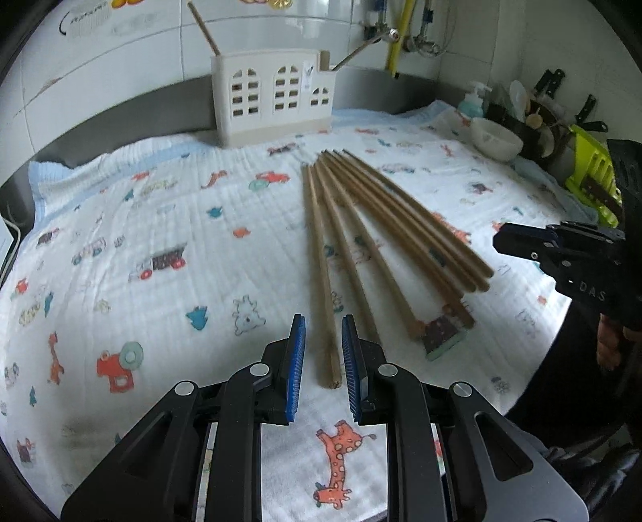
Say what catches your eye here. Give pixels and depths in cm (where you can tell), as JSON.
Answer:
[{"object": "printed white cloth", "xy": [161, 225], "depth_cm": 19.7}, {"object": "white bowl", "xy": [496, 139], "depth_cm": 34.7}, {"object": "green rack", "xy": [594, 173]}, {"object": "soap bottle", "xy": [474, 100], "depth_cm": 41.5}, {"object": "white utensil holder", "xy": [275, 102], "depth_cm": 29.7}]

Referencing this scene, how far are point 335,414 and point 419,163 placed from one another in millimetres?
326

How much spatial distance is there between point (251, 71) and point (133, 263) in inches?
10.61

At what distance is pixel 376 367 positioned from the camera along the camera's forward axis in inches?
3.17

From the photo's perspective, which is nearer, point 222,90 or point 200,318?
point 200,318

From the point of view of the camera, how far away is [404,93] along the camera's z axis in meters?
0.494

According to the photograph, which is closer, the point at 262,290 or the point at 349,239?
the point at 262,290

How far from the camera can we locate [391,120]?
467 mm

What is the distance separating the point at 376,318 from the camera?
5.93 inches

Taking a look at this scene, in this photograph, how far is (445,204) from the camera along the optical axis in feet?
0.810

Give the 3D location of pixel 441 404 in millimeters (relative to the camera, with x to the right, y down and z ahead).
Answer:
(39, 48, 64)

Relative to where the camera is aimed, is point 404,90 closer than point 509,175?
No

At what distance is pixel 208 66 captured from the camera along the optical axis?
0.289 metres

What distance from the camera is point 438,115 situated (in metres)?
0.457

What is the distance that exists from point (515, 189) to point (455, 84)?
1.344 feet

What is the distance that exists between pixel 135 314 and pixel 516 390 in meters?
0.269

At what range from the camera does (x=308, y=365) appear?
128mm

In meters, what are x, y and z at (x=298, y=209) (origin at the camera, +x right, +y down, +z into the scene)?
(-0.022, -0.045, 0.220)
